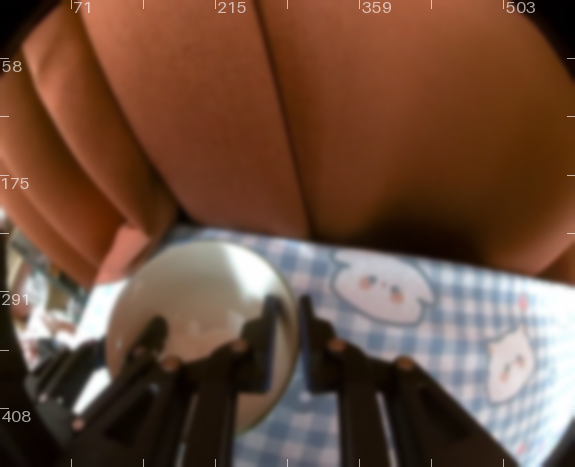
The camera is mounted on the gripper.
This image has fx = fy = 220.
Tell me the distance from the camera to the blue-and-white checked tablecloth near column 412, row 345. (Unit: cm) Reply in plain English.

The blue-and-white checked tablecloth near column 412, row 345 is at a depth of 14.7 cm.

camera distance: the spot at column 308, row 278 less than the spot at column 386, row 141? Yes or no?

No.

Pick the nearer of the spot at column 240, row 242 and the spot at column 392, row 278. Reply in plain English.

Measured from the camera, the closer of the spot at column 240, row 242 and the spot at column 392, row 278 is the spot at column 392, row 278.

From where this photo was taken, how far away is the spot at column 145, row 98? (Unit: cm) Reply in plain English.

The camera depth at the spot at column 145, row 98 is 8.5 cm.

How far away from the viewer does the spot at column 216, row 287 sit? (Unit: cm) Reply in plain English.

Along the camera's viewing axis, the spot at column 216, row 287 is 14.6 cm out.

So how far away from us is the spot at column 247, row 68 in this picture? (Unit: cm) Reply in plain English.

As far as I can tell, the spot at column 247, row 68 is 7.7 cm from the camera.

